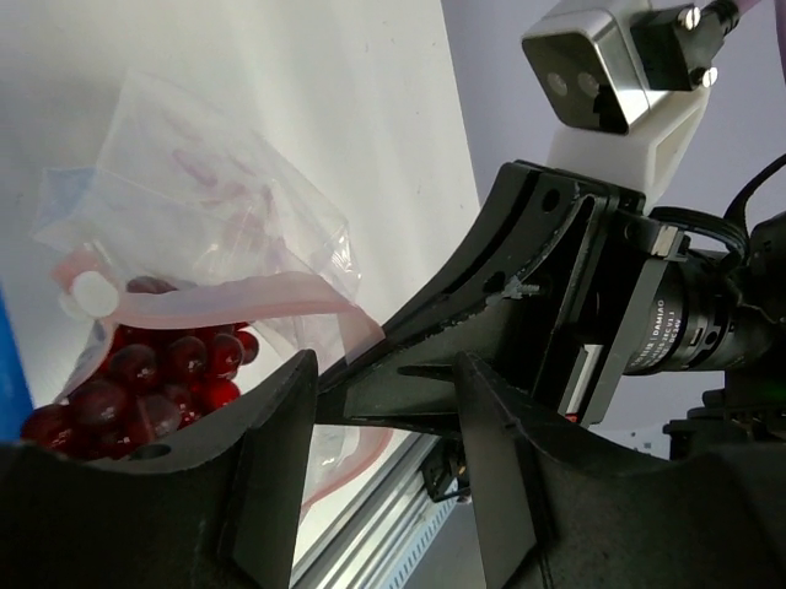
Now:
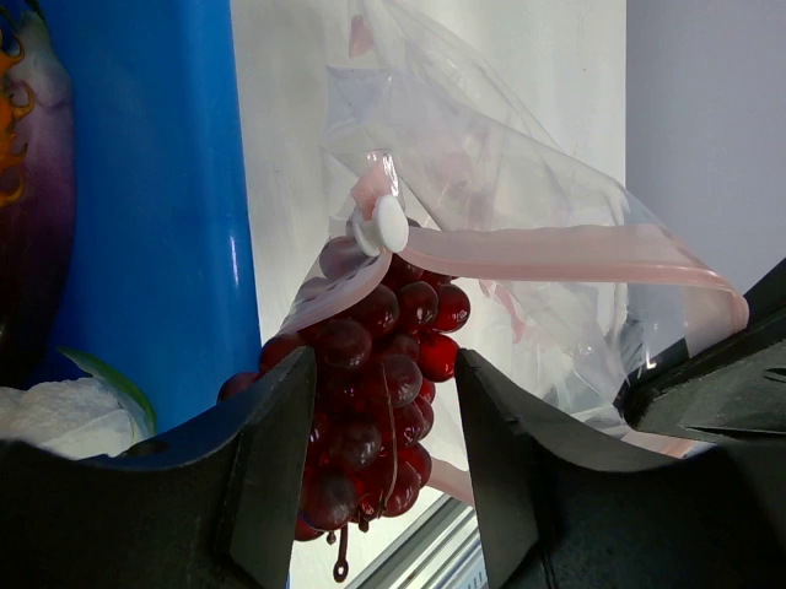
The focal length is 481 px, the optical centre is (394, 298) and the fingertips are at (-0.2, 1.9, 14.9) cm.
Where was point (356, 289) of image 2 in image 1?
[99, 353]
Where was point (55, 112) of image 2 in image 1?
out of view
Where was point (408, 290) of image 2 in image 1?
[176, 345]
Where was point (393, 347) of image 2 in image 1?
[158, 395]
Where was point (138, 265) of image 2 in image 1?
out of view
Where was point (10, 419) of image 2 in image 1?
out of view
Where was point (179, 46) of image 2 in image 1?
out of view
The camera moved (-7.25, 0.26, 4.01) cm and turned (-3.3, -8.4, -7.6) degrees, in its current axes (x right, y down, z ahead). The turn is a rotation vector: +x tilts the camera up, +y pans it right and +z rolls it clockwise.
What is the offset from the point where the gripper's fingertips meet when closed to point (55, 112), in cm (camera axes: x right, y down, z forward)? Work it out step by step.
Same point in image 1: out of view, so can't triangulate
Depth ≈ 19.3 cm
Right of the camera ≈ -13.8 cm
Down from the camera ≈ -7.6 cm
From the fingertips = (right, down, depth) - fingertips = (-13.8, -7.6, 19.3) - (-0.2, 1.9, 14.9) = (-13.6, -9.5, 4.4) cm
Would closing now pinch that exact spot? no
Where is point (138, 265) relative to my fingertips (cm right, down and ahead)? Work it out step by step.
Same point in image 1: out of view, so can't triangulate
Depth ≈ 19.8 cm
Right of the camera ≈ -10.7 cm
Down from the camera ≈ -1.4 cm
From the fingertips = (right, down, depth) - fingertips = (-10.7, -1.4, 19.8) - (-0.2, 1.9, 14.9) = (-10.5, -3.3, 4.9) cm
Would closing now pinch that exact spot? no
